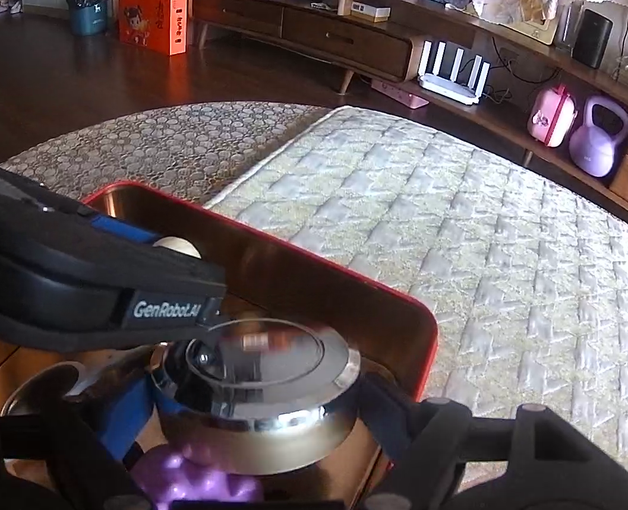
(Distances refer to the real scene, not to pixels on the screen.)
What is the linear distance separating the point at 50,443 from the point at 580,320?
338 mm

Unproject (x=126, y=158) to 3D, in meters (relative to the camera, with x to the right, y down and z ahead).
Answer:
(-0.164, -0.087, 0.361)

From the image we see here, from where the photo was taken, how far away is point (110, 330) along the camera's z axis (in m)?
0.08

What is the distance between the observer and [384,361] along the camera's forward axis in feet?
0.69

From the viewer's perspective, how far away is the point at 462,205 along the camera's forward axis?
37.1cm

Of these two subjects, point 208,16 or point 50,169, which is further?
point 208,16

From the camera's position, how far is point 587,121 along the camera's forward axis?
4.123 ft

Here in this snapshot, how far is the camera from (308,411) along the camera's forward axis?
0.10 m

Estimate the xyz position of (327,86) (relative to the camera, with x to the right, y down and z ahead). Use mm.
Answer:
(71, -719, 1802)

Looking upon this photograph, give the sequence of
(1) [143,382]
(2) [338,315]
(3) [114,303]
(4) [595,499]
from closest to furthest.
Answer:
(4) [595,499] → (3) [114,303] → (1) [143,382] → (2) [338,315]

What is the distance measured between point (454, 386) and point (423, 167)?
0.22 metres

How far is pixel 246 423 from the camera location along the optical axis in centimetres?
10.1

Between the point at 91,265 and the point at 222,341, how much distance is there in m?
0.06

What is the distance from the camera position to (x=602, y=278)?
336 mm

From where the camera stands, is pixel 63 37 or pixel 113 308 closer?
pixel 113 308

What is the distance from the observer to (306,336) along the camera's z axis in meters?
0.13

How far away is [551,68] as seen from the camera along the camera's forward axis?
1466mm

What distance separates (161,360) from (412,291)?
0.656 ft

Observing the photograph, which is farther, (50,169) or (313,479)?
(50,169)

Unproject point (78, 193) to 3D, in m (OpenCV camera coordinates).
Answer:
(-0.187, -0.052, 0.317)

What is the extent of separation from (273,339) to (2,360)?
16.2cm

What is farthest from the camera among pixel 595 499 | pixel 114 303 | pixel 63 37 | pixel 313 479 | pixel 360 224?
pixel 63 37

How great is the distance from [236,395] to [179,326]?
0.074ft
